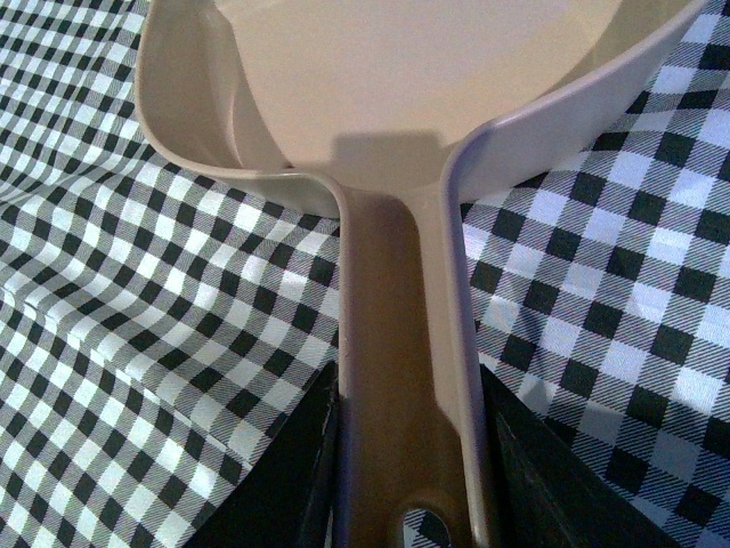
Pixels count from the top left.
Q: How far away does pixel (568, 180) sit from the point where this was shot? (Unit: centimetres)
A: It's 16.1 centimetres away.
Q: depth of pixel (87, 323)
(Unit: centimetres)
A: I'd say 20.7 centimetres.
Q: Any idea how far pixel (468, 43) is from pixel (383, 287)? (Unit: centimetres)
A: About 13.5 centimetres apart.
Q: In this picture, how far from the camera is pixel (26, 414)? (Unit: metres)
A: Its depth is about 0.225 metres.
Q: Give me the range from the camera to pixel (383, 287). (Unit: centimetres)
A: Approximately 10.7 centimetres.
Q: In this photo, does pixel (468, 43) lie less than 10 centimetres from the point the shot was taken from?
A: no
